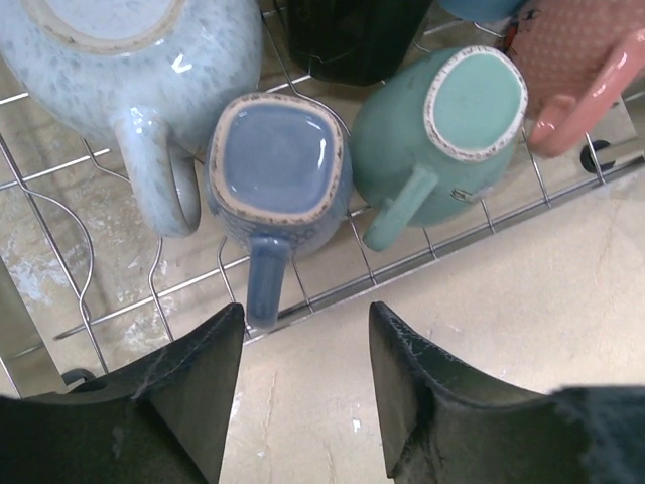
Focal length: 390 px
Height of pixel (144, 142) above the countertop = 11.5cm
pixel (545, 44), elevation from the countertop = 9.2cm
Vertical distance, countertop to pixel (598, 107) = 10.9cm
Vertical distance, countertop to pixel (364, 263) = 0.0cm
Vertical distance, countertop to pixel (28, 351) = 4.1cm
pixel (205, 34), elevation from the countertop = 12.3cm
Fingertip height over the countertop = 11.1cm
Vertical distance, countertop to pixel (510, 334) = 0.0cm
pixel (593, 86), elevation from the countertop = 11.1cm
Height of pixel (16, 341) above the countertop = 4.4cm
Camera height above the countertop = 26.0cm
